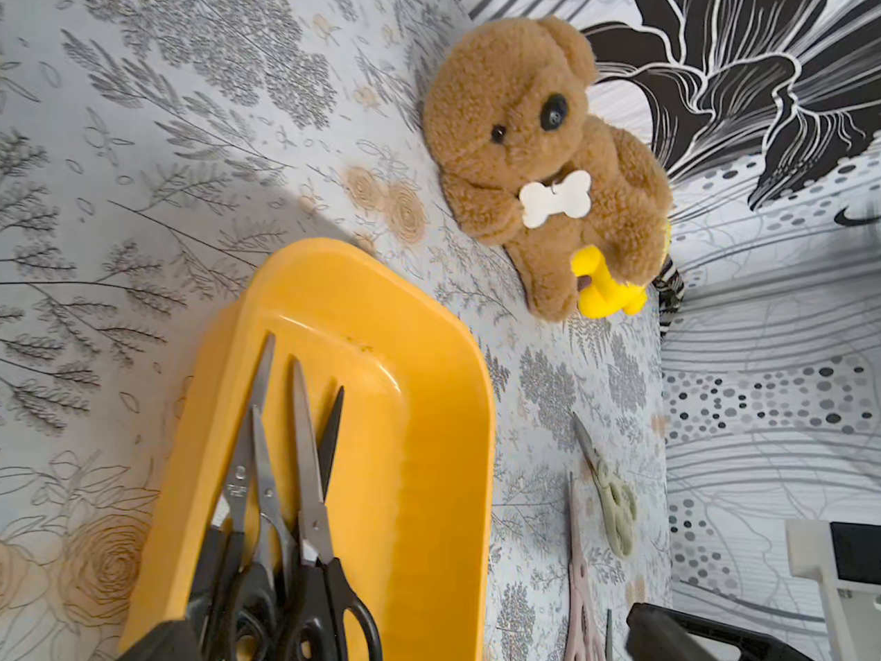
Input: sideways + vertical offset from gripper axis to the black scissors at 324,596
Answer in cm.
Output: 3.7 cm left; 9.6 cm down.
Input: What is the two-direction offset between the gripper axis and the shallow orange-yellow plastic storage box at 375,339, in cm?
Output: 1.7 cm left; 2.2 cm down.
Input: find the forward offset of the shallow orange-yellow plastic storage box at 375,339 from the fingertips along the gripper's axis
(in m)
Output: About 0.195 m.
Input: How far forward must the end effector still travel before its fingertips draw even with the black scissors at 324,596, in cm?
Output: About 8.7 cm.
